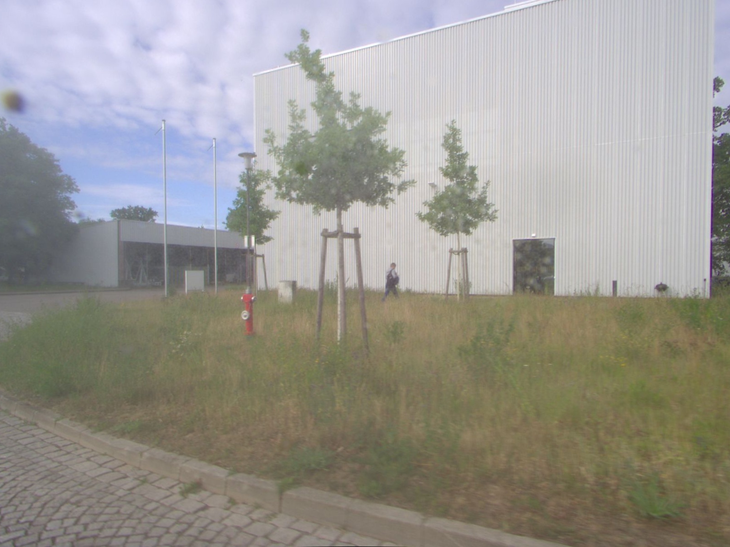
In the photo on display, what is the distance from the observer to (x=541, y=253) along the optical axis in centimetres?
2320

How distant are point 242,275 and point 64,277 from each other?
730 inches

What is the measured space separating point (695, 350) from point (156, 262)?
48161 mm

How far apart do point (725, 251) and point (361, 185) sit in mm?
59252

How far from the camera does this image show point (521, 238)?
23.5 metres

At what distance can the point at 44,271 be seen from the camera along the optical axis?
42.0m

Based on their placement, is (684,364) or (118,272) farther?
(118,272)

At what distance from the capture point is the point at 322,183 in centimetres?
733

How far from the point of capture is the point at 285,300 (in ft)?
52.5

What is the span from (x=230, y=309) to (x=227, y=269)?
4068 centimetres

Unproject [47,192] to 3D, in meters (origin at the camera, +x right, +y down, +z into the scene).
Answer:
(-24.54, -6.00, 34.00)

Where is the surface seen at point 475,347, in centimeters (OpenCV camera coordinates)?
(175, 113, 714)

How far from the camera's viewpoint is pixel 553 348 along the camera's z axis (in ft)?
24.5

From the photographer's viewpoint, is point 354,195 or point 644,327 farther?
point 644,327

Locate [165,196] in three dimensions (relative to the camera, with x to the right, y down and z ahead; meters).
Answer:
(-9.19, -3.42, 20.44)

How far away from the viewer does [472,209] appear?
14590 mm

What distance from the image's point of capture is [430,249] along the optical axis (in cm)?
2557

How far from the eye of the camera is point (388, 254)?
87.5ft

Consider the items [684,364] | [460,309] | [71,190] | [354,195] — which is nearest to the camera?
[684,364]

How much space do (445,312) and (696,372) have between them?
675cm

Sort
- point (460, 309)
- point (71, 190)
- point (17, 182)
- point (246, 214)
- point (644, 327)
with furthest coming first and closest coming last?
1. point (71, 190)
2. point (17, 182)
3. point (246, 214)
4. point (460, 309)
5. point (644, 327)

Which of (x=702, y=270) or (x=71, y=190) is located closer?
(x=702, y=270)

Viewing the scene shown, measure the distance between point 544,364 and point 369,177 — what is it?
3880 millimetres
